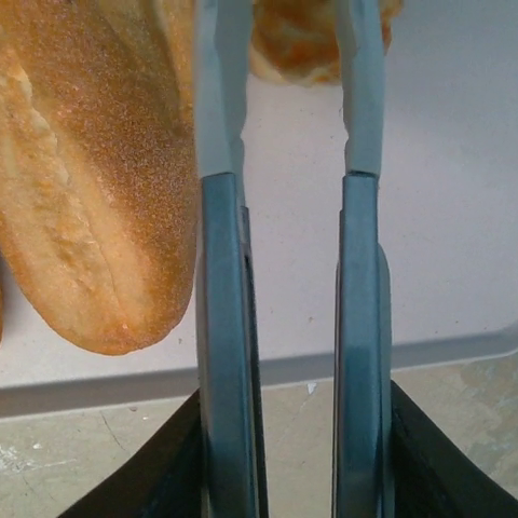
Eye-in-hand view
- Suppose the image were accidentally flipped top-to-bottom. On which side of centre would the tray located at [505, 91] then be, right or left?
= right
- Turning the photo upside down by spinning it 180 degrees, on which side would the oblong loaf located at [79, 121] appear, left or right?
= right
